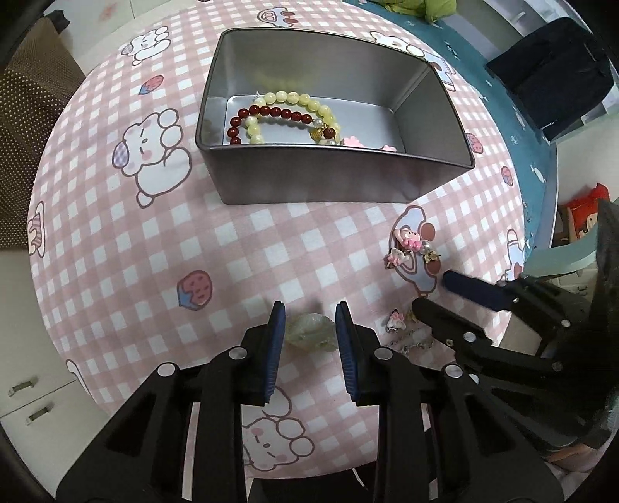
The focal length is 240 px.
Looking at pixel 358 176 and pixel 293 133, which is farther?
pixel 293 133

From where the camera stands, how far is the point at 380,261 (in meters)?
0.16

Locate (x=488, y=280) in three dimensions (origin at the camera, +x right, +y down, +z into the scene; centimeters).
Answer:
(17.1, 3.0, 18.0)

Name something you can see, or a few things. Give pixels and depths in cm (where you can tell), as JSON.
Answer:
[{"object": "pink checked tablecloth", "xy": [116, 248], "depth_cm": 12.2}, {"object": "pale green jade pendant", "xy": [312, 332], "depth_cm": 13.2}, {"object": "yellow bead bracelet", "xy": [298, 99]}, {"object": "small pink earring", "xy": [395, 321], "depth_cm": 14.9}, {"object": "grey metal tin", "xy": [329, 174], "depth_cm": 11.2}, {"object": "red bead bracelet", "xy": [273, 112]}]

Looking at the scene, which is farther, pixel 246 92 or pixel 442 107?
pixel 246 92

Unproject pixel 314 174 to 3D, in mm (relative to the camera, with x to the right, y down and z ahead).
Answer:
(2, -36, 110)

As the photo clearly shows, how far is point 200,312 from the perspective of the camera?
130 millimetres

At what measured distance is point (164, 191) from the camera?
13.4cm

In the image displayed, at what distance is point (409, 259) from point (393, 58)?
0.484ft

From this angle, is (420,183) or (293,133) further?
(293,133)

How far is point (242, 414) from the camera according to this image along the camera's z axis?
12.5 cm

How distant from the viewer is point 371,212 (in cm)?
16.1

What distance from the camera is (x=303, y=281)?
0.15 metres

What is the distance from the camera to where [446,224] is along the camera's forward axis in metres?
0.17

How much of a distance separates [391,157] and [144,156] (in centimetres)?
16.4

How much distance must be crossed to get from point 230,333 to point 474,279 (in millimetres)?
168

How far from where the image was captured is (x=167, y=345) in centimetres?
12.2

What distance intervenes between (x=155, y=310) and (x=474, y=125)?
362 millimetres
